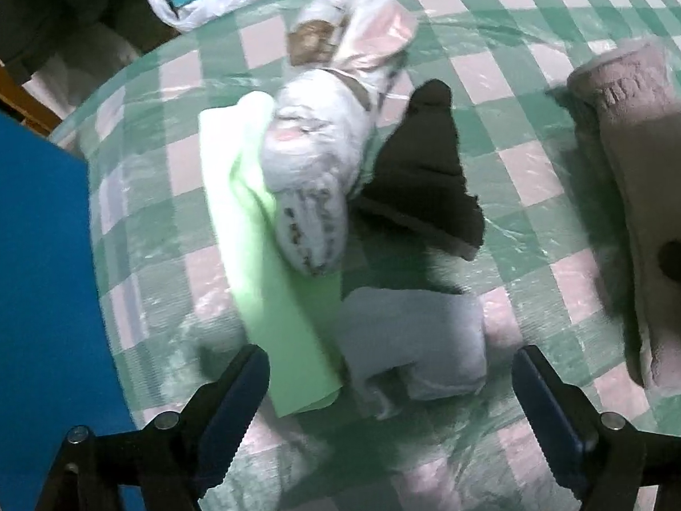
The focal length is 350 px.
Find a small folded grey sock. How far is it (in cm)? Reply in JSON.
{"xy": [420, 341], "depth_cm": 12.6}
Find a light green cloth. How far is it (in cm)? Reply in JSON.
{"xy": [271, 279], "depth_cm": 15.2}
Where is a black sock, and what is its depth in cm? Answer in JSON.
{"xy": [424, 169], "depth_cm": 14.2}
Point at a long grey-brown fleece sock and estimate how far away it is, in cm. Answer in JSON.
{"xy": [653, 186], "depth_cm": 13.9}
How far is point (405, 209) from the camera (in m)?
0.14
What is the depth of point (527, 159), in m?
0.18
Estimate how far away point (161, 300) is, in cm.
14.9
